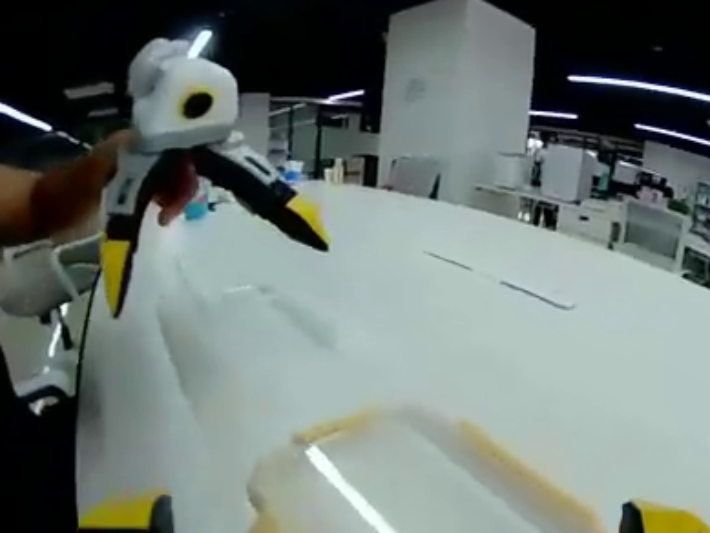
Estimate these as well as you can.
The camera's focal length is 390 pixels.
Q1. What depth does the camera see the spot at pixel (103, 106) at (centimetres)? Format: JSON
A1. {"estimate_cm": 535.8}

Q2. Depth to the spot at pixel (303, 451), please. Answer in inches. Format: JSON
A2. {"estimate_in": 9.0}

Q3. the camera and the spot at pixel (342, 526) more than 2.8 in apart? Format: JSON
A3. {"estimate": true}

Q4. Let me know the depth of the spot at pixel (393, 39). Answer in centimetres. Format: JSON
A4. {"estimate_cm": 360.5}

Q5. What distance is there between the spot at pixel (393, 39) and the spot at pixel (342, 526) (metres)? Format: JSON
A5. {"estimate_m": 4.328}

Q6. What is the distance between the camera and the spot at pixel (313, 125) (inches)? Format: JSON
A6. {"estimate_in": 239.1}

